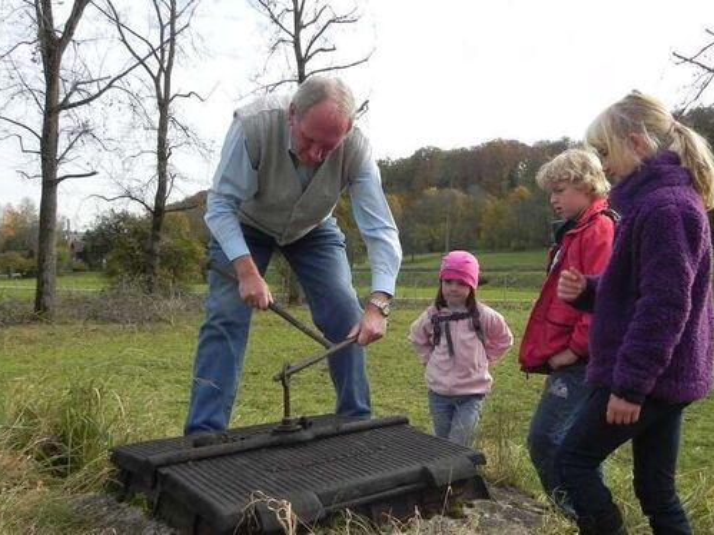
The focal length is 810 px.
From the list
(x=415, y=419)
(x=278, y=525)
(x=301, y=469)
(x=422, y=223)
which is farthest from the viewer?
(x=422, y=223)

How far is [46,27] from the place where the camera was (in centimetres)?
1613

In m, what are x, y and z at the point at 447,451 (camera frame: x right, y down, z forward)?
(0.33, 0.67, 2.93)

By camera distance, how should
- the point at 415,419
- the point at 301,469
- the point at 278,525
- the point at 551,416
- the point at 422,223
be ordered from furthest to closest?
the point at 422,223
the point at 415,419
the point at 551,416
the point at 301,469
the point at 278,525

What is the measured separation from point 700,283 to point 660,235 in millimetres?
253

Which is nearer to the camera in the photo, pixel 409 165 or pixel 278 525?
pixel 278 525

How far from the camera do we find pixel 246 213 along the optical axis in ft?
11.6

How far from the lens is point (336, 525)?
8.04 ft

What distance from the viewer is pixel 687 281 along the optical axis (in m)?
2.30

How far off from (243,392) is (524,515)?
6.05m

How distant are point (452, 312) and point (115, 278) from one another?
20.2m

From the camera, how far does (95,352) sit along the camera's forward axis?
11731mm

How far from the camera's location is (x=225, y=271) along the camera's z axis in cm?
345

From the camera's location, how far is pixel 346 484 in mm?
2516

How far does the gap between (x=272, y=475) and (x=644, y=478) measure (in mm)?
1207

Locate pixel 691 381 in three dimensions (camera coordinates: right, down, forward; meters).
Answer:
(1.02, 0.35, 2.42)

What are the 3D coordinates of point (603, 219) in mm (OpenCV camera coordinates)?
(1032, -201, 3357)

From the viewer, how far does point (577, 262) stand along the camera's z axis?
333 centimetres

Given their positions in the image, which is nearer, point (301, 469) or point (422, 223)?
point (301, 469)

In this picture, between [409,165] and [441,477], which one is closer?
[441,477]

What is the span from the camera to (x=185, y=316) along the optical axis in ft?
56.9

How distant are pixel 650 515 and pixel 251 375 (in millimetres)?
7814

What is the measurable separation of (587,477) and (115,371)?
3056mm
